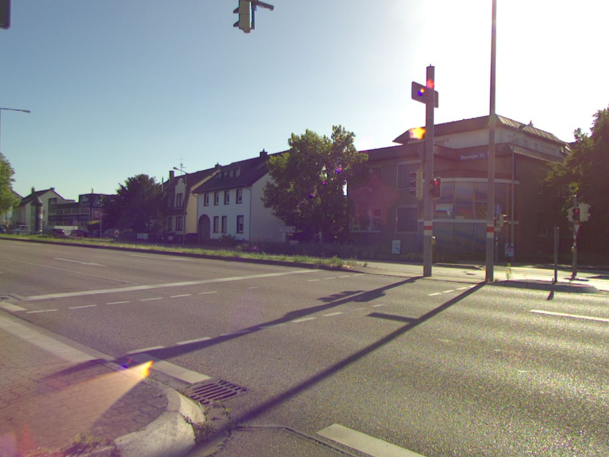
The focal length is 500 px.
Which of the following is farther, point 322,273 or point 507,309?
point 322,273

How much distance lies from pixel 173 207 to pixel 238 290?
2401 inches

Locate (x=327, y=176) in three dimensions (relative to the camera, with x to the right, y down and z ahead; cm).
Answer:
(189, -423, 4187)

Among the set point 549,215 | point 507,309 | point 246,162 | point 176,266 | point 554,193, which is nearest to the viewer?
point 507,309

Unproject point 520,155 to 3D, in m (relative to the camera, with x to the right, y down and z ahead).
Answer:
(18.39, -5.99, 43.25)

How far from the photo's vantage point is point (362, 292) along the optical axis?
35.8ft

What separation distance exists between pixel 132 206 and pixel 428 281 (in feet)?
201

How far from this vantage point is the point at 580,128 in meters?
43.1

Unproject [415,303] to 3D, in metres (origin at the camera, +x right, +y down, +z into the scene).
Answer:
(2.05, 1.35, 9.41)

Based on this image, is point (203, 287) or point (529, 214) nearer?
point (203, 287)

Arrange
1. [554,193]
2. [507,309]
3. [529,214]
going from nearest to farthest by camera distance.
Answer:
[507,309], [529,214], [554,193]

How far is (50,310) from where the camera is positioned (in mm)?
8222

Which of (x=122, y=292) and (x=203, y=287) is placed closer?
(x=122, y=292)

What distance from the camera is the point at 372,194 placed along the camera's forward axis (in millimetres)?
47123

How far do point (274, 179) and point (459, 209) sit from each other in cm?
2024

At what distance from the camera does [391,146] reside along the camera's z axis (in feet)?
151

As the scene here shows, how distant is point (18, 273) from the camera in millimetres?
13695

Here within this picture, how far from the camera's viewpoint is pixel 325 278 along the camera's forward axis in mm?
13552

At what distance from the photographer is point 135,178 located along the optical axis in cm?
7019

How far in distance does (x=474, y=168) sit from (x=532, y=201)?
5.68 m

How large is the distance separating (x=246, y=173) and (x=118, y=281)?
43.5 m

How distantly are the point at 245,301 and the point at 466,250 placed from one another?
1349 inches

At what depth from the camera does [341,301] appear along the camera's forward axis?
31.5 feet
